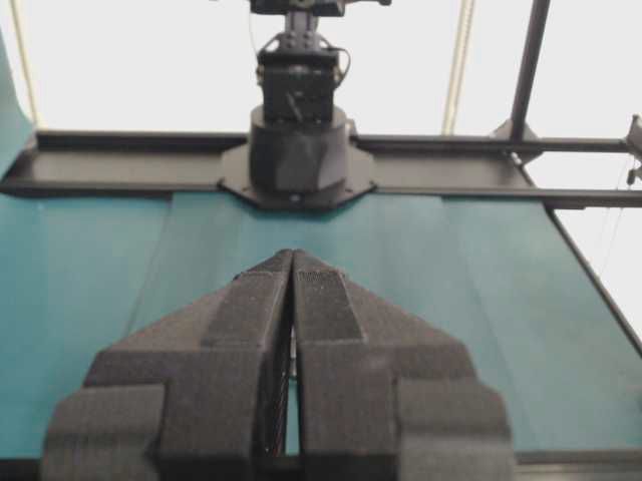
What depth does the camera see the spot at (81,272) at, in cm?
Roughly 65.2 cm

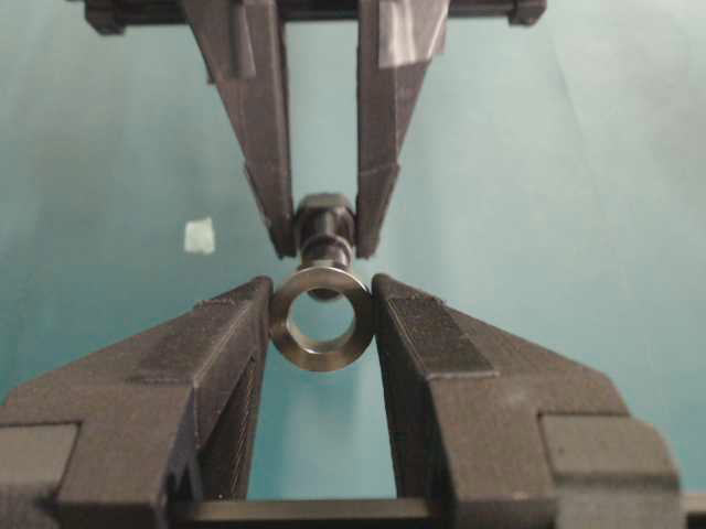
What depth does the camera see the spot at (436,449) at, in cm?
Roughly 8.6 cm

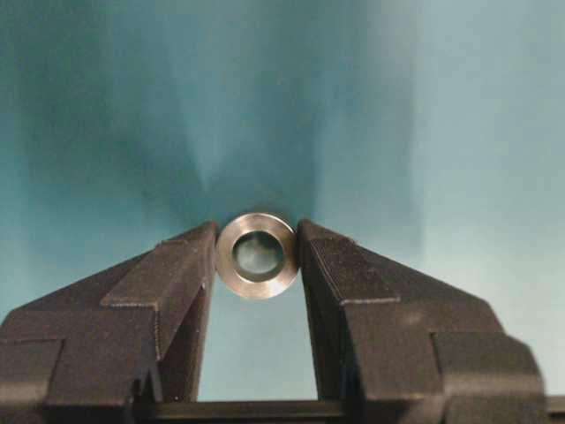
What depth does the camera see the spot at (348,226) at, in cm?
Roughly 17.8 cm

